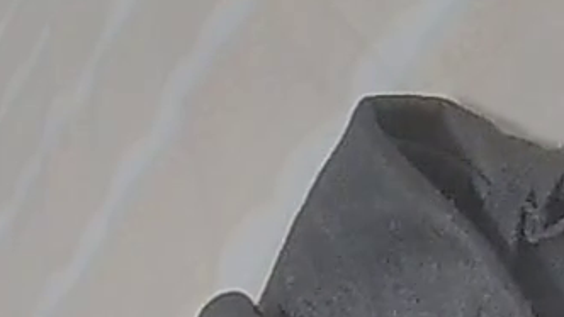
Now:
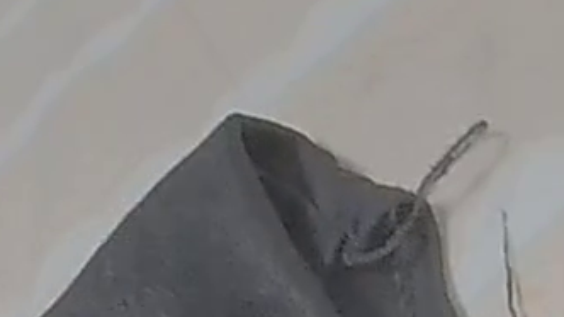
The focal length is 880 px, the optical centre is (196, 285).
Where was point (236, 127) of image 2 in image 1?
[375, 110]
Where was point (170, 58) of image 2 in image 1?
[294, 29]
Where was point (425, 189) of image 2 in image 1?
out of view
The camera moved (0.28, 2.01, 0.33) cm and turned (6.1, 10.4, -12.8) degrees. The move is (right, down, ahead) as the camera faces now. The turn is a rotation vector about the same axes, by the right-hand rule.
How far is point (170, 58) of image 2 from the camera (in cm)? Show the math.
Match in image 1: (294, 29)
Lens distortion: too large to triangulate
Depth ≈ 23.1 cm
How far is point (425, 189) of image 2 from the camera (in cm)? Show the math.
Match in image 1: out of view, so can't triangulate
Depth ≈ 14.9 cm
